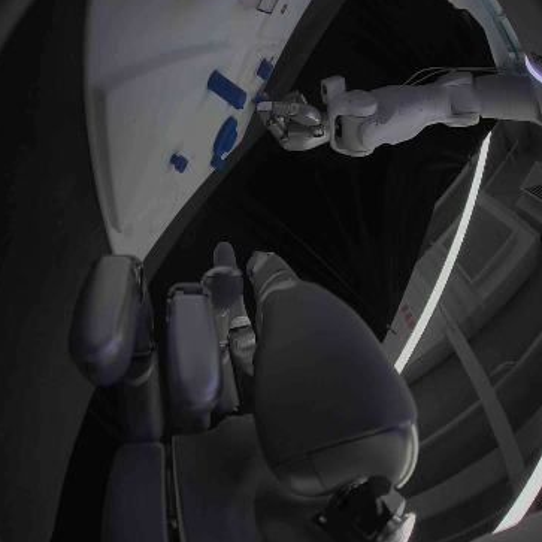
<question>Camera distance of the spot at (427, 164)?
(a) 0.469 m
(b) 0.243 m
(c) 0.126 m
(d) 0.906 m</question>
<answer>(d) 0.906 m</answer>
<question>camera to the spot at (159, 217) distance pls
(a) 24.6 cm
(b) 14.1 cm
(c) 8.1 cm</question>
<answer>(a) 24.6 cm</answer>
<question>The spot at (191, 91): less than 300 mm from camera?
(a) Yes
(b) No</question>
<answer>(a) Yes</answer>
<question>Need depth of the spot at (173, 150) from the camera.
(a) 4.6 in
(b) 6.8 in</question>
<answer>(b) 6.8 in</answer>
